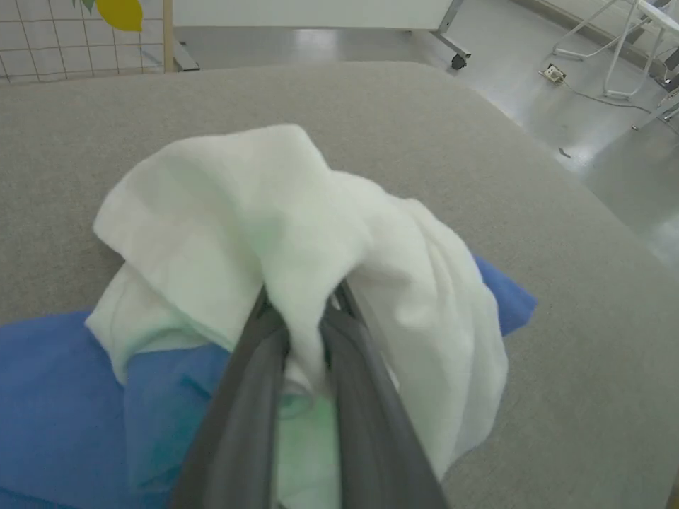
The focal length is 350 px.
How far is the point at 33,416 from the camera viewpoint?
0.108 m

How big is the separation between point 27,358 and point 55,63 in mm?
756

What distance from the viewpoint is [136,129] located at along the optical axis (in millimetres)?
202

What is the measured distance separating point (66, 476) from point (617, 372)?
0.325 m

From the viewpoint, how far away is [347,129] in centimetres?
29.6

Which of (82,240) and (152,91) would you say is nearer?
(82,240)

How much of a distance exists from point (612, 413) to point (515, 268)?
10.8cm

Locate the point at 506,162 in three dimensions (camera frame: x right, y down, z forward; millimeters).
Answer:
(171, -97, 380)

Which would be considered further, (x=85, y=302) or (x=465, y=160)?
(x=465, y=160)

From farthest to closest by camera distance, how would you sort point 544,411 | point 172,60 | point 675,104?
point 675,104 > point 172,60 > point 544,411

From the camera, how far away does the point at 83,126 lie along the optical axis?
0.615 feet

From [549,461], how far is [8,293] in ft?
0.908

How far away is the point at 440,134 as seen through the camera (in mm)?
357

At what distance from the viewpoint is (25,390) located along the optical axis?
110 mm

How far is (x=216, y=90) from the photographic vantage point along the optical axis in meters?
0.261

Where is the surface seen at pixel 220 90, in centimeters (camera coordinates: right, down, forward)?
(-9.5, -13.2, 26.3)

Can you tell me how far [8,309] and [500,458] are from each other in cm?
23.9

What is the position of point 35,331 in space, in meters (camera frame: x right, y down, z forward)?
(-0.120, 0.031, 0.120)

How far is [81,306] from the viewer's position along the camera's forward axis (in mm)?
135

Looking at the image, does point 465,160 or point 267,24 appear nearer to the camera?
point 465,160

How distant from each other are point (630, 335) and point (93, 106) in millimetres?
426

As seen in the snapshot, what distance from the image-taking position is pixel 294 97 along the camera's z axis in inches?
11.73

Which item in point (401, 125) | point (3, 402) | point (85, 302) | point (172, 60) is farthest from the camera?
point (172, 60)
